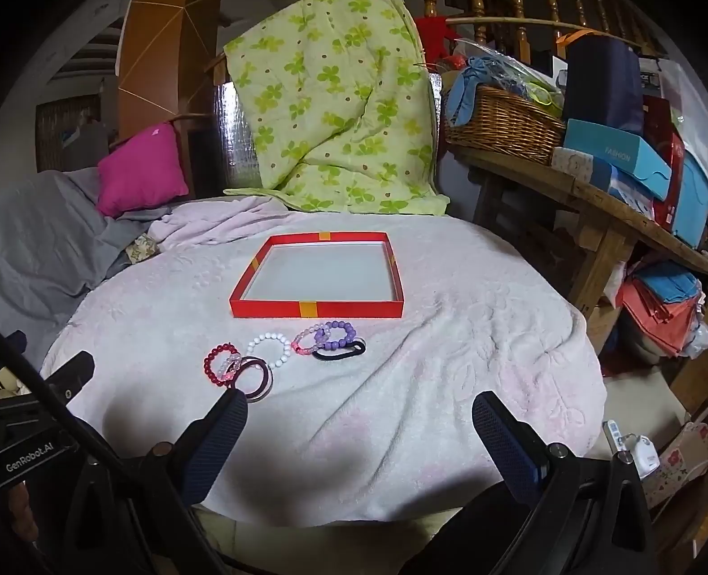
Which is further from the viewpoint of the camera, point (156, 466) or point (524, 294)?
point (524, 294)

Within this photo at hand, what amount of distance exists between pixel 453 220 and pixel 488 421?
2.776 feet

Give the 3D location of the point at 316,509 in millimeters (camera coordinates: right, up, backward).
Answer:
(-39, -220, -208)

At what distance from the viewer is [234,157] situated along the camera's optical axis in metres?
1.117

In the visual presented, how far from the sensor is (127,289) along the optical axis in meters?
0.510

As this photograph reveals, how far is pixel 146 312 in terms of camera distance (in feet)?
1.391

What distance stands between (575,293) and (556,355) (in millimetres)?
373

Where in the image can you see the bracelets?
(286, 349)

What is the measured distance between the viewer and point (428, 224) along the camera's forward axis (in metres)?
0.794

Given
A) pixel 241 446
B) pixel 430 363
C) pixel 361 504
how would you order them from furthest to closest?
pixel 430 363
pixel 241 446
pixel 361 504

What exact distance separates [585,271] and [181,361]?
887 mm

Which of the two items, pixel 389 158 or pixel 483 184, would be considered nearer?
pixel 389 158

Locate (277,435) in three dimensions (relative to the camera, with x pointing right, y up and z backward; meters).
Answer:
(-0.083, -0.155, -0.254)

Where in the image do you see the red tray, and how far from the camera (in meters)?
[317, 308], 0.396 meters

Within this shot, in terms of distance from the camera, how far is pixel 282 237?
61.5 centimetres

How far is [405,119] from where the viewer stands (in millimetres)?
979

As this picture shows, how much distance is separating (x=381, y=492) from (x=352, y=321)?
9.44 inches

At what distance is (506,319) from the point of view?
16.10 inches

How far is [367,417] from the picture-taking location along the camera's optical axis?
0.902ft
